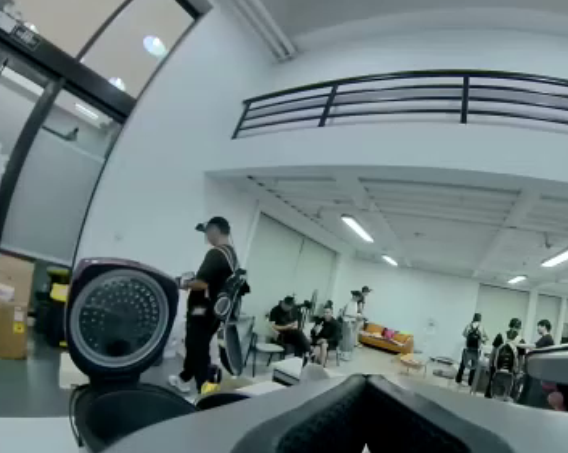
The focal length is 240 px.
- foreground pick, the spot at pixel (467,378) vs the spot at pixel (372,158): the spot at pixel (372,158)
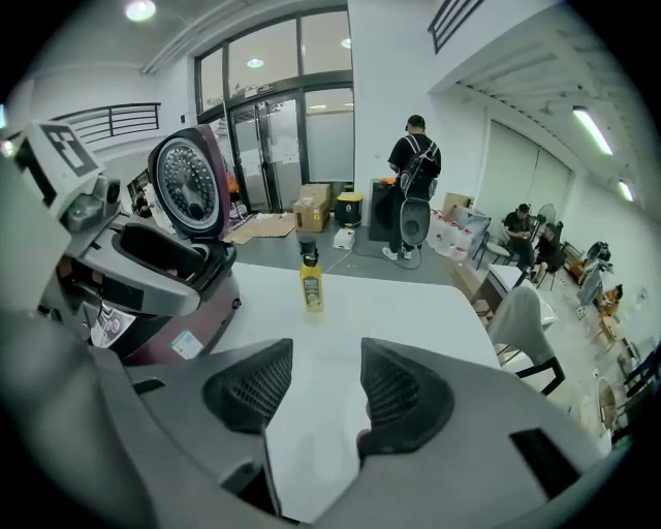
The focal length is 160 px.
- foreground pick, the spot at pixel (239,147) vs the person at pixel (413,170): the person at pixel (413,170)
